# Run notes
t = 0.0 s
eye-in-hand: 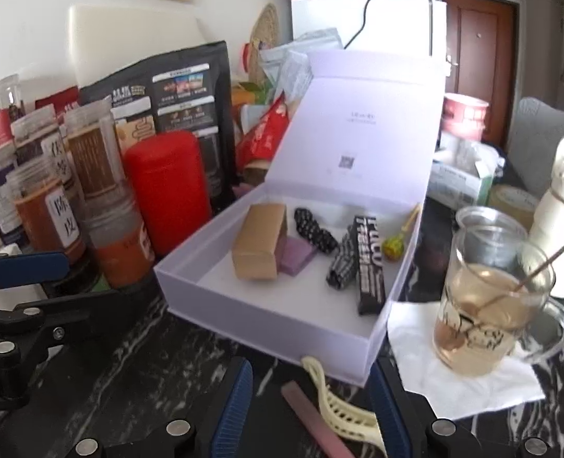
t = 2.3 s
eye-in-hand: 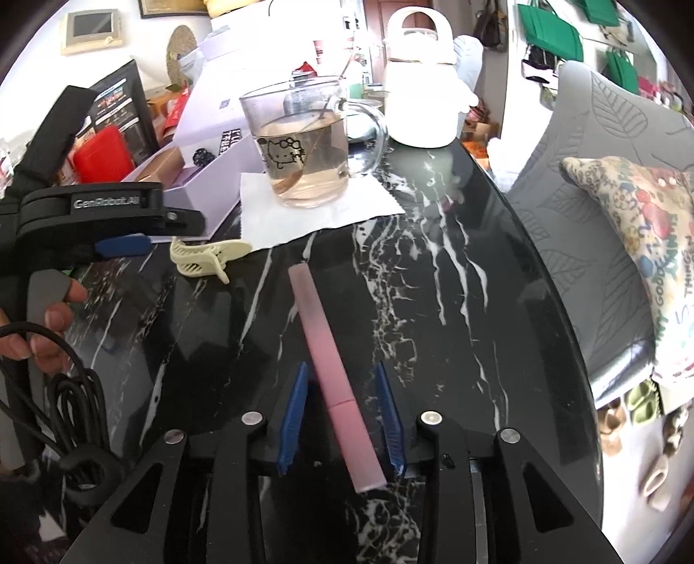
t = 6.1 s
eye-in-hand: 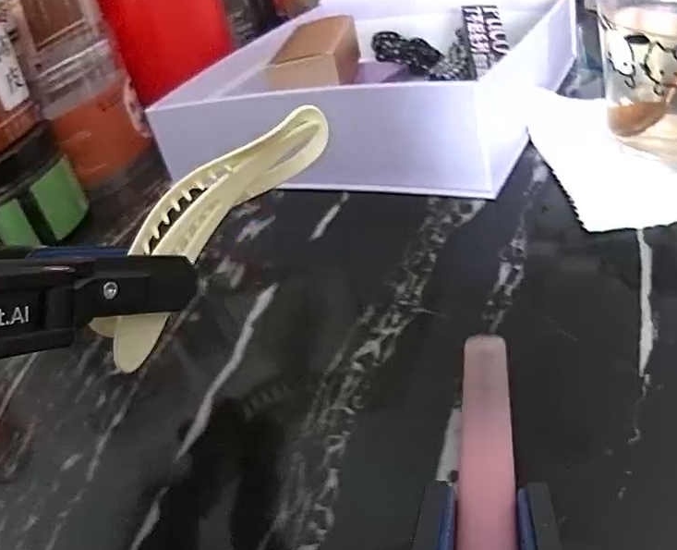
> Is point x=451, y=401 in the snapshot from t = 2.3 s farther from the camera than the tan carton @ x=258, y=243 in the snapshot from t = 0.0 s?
no
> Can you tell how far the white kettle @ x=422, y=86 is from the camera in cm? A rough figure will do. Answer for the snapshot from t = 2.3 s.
22
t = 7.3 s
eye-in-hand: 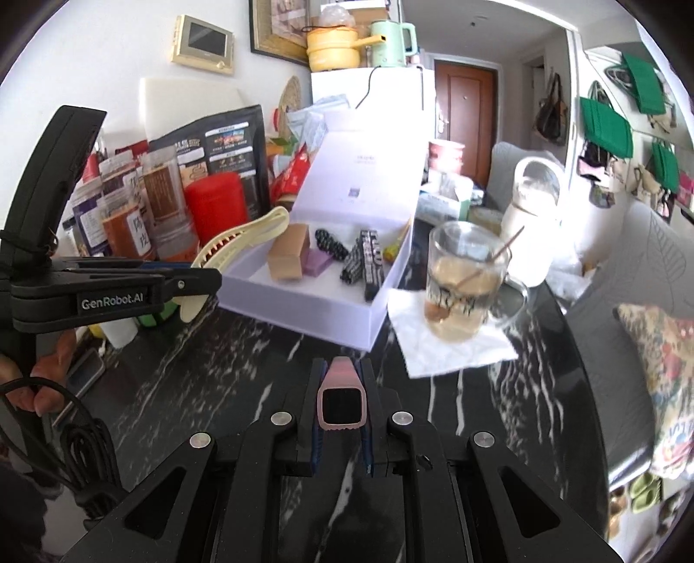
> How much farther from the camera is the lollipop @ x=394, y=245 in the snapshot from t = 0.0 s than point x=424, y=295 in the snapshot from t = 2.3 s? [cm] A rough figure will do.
20
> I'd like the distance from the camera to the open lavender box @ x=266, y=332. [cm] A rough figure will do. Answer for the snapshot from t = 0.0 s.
26
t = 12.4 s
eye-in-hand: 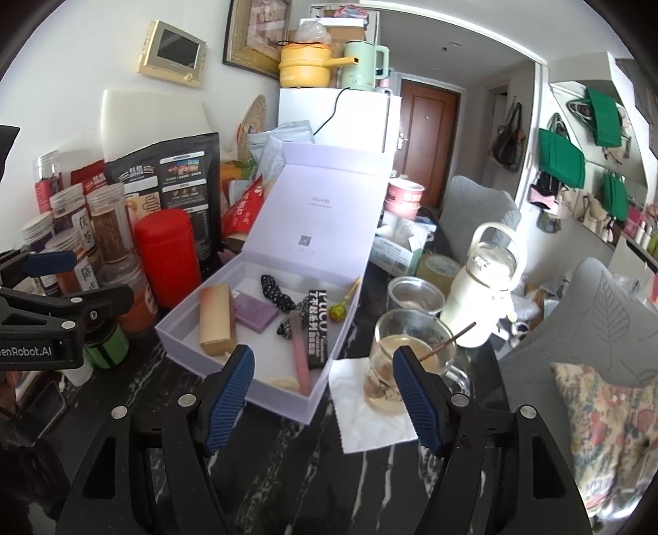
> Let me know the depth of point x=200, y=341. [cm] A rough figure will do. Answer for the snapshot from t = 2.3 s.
15
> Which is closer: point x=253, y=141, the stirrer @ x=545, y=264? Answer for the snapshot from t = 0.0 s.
stirrer @ x=545, y=264
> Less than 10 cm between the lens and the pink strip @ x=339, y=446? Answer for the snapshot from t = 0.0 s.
no
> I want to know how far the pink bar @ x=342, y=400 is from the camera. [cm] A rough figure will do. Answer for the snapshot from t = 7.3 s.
8
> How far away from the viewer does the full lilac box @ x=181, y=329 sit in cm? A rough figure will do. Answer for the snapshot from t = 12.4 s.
32
